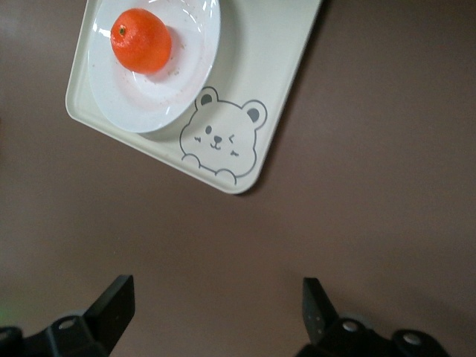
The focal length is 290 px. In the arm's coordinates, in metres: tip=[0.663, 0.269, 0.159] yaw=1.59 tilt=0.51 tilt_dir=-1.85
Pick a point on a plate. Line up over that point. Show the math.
Plate: pixel (139, 103)
Spot straight below the gripper: (300, 237)
Offset right in the image ≈ -0.233 m
Offset up in the image ≈ 0.179 m
Image right, in the arm's axes = (cos(yaw), sin(yaw)) = (cos(1.59), sin(1.59)) = (-0.019, 1.000)
Image up, in the arm's axes = (-sin(yaw), cos(yaw)) = (-1.000, -0.019)
Move = offset right × image right + offset up × image up = -0.233 × (-0.019, 1.000) + 0.179 × (-1.000, -0.019) = (-0.175, -0.236) m
Goal = tip + move = (0.663, 0.269) + (-0.175, -0.236) = (0.488, 0.033) m
Length of the move = √((-0.175)² + (-0.236)²) = 0.294 m
Lined up before the move (within 0.02 m)? 0.294 ≥ 0.02, so no
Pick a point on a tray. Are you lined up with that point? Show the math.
Tray: pixel (217, 143)
Spot straight below the gripper: (300, 237)
Offset right in the image ≈ -0.101 m
Offset up in the image ≈ 0.110 m
Image right, in the arm's axes = (cos(yaw), sin(yaw)) = (cos(1.59), sin(1.59)) = (-0.019, 1.000)
Image up, in the arm's axes = (-sin(yaw), cos(yaw)) = (-1.000, -0.019)
Move = offset right × image right + offset up × image up = -0.101 × (-0.019, 1.000) + 0.110 × (-1.000, -0.019) = (-0.108, -0.103) m
Goal = tip + move = (0.663, 0.269) + (-0.108, -0.103) = (0.555, 0.166) m
Length of the move = √((-0.108)² + (-0.103)²) = 0.149 m
Lined up (within 0.02 m)? 0.149 ≥ 0.02, so no
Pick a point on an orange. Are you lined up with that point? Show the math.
Orange: pixel (141, 41)
Spot straight below the gripper: (300, 237)
Offset right in the image ≈ -0.172 m
Offset up in the image ≈ 0.233 m
Image right, in the arm's axes = (cos(yaw), sin(yaw)) = (cos(1.59), sin(1.59)) = (-0.019, 1.000)
Image up, in the arm's axes = (-sin(yaw), cos(yaw)) = (-1.000, -0.019)
Move = offset right × image right + offset up × image up = -0.172 × (-0.019, 1.000) + 0.233 × (-1.000, -0.019) = (-0.230, -0.176) m
Goal = tip + move = (0.663, 0.269) + (-0.230, -0.176) = (0.433, 0.093) m
Length of the move = √((-0.230)² + (-0.176)²) = 0.290 m
Lined up (within 0.02 m)? 0.290 ≥ 0.02, so no
